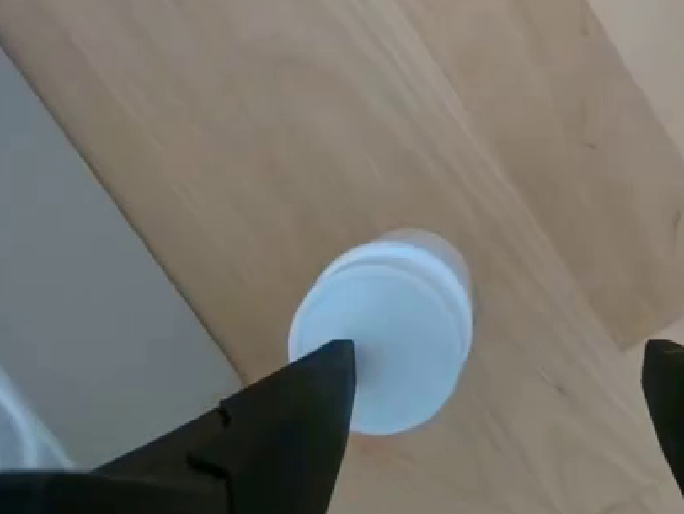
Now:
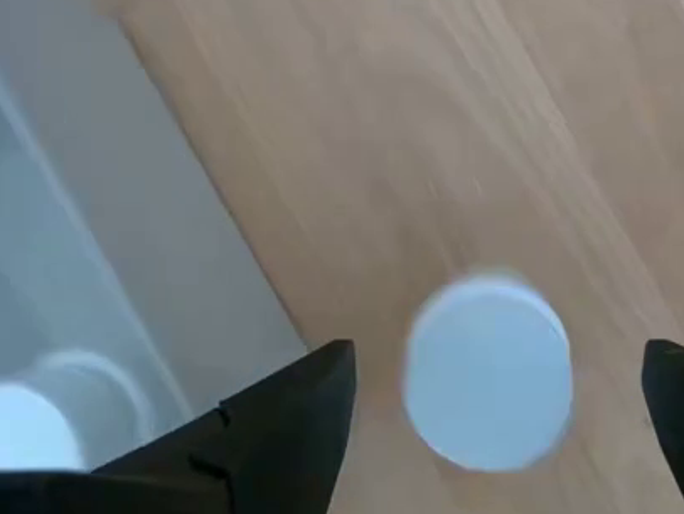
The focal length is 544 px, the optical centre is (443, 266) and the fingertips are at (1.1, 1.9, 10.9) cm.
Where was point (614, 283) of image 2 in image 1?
[515, 254]
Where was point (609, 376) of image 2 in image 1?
[513, 343]
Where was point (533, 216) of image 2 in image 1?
[430, 192]
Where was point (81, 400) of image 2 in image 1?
out of view
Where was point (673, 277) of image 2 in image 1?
[573, 244]
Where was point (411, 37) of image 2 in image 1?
[295, 20]
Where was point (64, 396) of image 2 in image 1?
out of view
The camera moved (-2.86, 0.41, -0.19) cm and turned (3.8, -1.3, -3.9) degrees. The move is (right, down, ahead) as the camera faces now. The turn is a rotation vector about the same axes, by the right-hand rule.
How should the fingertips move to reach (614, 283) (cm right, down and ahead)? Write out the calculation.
In image 1: (515, 254)
Lens distortion: small
Corrected for the turn = (515, 254) rotated by (-3.8, 1.3, 3.9) degrees = (527, 295)
Parallax in x = 527 - 614 = -87 px
Pixels from centre = 527 - 443 = 84 px
Depth = (focal length · move right - pixels from centre · move ahead) / parallax = (544 · (-2.86) - 84 · (-0.19)) / (-87) = (-1555.84 - (-15.96)) / (-87) = -1539.88 / (-87) = 17.7 cm
Right of the camera = (x - centre x) · depth / focal length = (614 - 443) · 17.7 / 544 = 5.6 cm
Down from the camera = (y - centre y) · depth / focal length = (283 - 266) · 17.7 / 544 = 0.6 cm
Offset = (right, down, depth) - fingertips = (5.6, 0.6, 17.7) - (1.1, 1.9, 10.9) = (4.5, -1.3, 6.8) cm
Between the fingers? no
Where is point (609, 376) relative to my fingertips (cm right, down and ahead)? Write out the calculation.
In image 1: (513, 343)
Lens distortion: small
Corrected for the turn = (513, 343) rotated by (-3.8, 1.3, 3.9) degrees = (520, 386)
Parallax in x = 520 - 609 = -89 px
Pixels from centre = 520 - 443 = 77 px
Depth = (focal length · move right - pixels from centre · move ahead) / parallax = (544 · (-2.86) - 77 · (-0.19)) / (-89) = (-1555.84 - (-14.63)) / (-89) = -1541.21 / (-89) = 17.3 cm
Right of the camera = (x - centre x) · depth / focal length = (609 - 443) · 17.3 / 544 = 5.3 cm
Down from the camera = (y - centre y) · depth / focal length = (376 - 266) · 17.3 / 544 = 3.5 cm
Offset = (right, down, depth) - fingertips = (5.3, 3.5, 17.3) - (1.1, 1.9, 10.9) = (4.2, 1.6, 6.4) cm
Between the fingers? no
